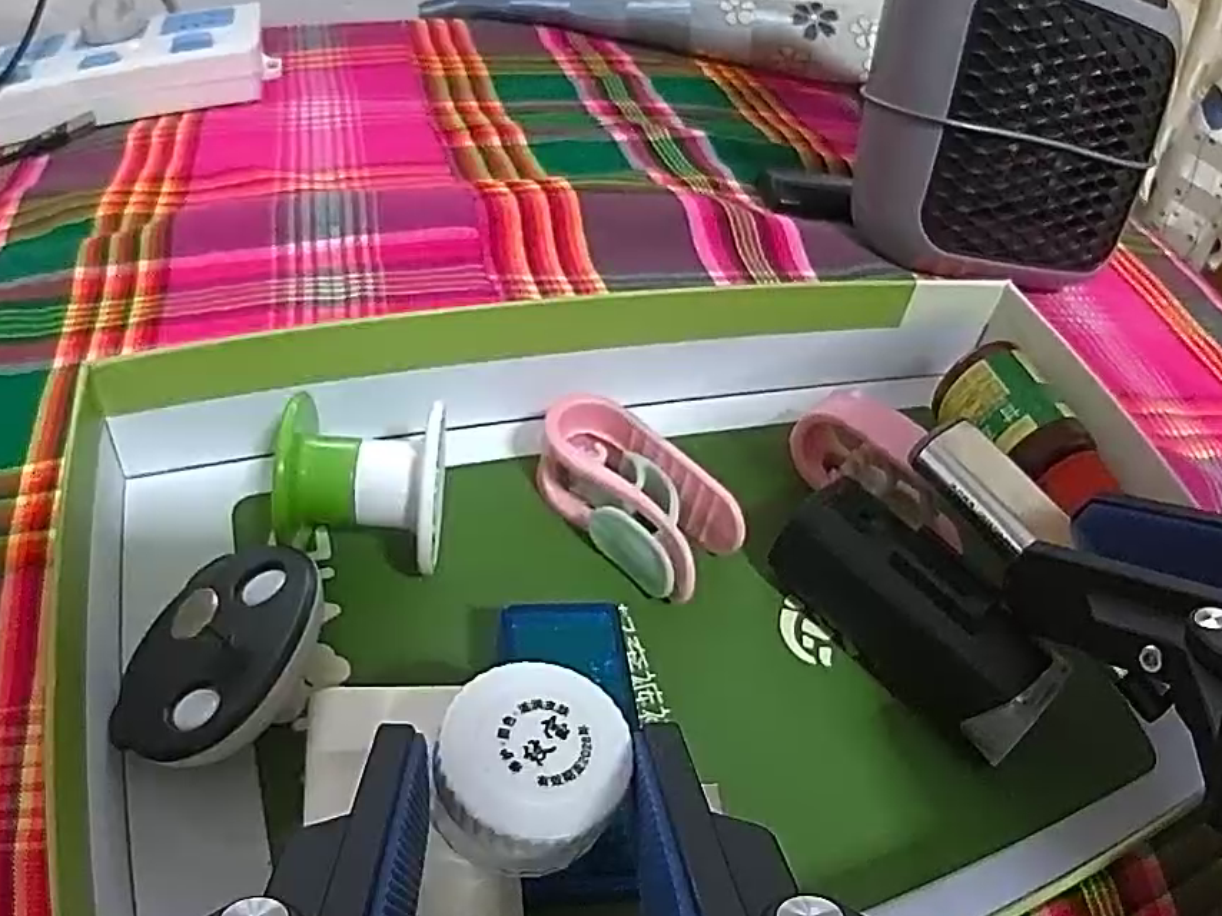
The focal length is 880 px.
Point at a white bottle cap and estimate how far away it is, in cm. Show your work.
Location: (534, 754)
Endpoints: (511, 873), (553, 665)
Apparent size = √((553 − 511)² + (873 − 665)²) = 212 px
Actual size ≈ 2.9 cm
Depth = focal length × actual size / apparent size = 880 × 2.9 / 212 = 12.0 cm
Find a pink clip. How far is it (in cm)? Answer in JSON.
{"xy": [581, 471], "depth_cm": 17.6}
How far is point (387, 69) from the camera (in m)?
0.36
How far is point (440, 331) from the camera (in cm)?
18.2
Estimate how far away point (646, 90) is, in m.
0.36
